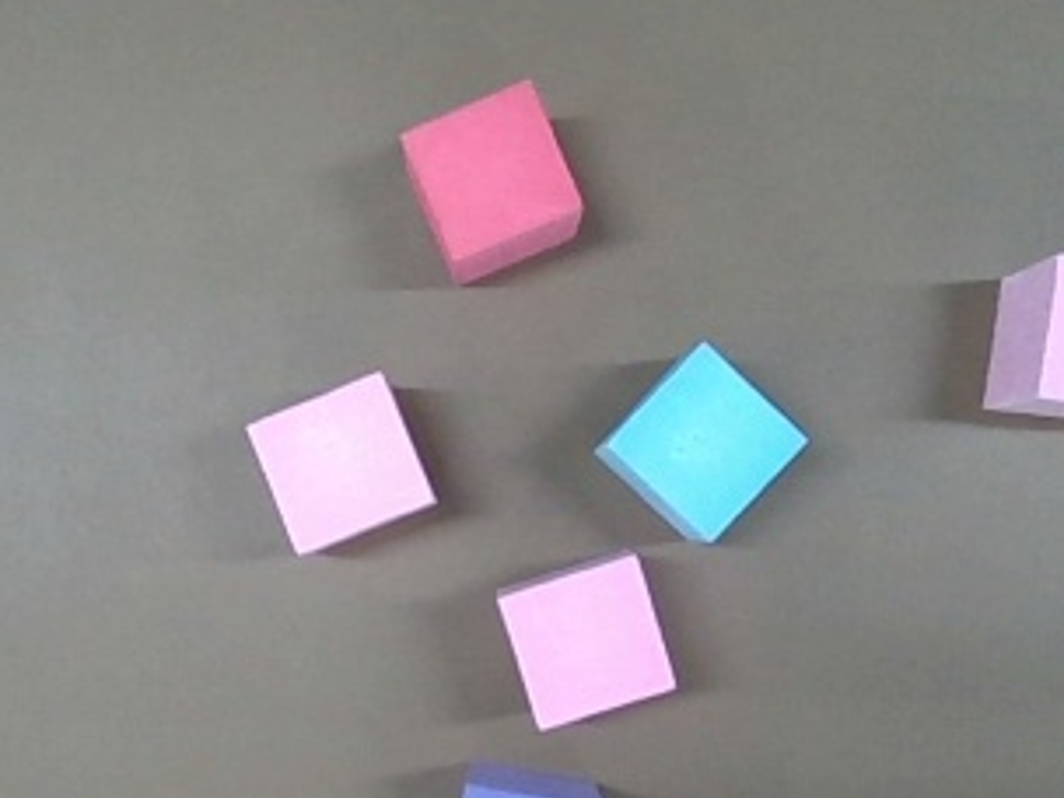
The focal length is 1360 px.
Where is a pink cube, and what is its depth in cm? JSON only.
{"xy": [498, 194], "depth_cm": 57.0}
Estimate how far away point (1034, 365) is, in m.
0.567
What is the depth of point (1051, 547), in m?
0.620
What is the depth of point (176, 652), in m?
0.650
